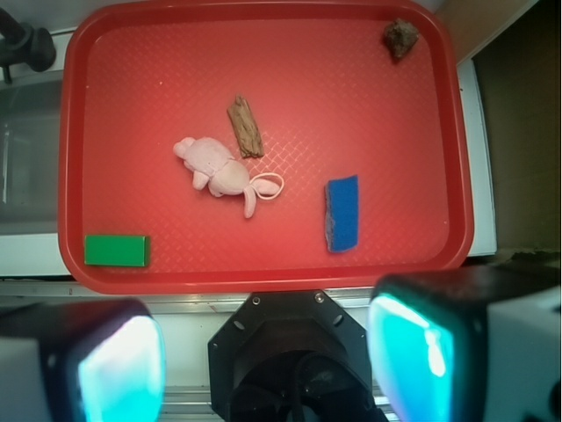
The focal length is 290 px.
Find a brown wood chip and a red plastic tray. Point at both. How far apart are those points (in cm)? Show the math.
Brown wood chip: at (245, 127), depth ≈ 28.2 cm
Red plastic tray: at (263, 280), depth ≈ 26.8 cm
Gap across the image ≈ 14.6 cm
Depth gap = 28.2 - 26.8 = 1.4 cm
Straight-line distance = √(gap across the image² + depth gap²) = √(14.6² + 1.4²) = 14.7 cm
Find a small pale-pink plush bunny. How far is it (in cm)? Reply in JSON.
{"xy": [219, 171], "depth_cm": 25.5}
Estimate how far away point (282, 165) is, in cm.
28.7
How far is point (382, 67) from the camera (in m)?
0.296
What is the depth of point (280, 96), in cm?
29.2
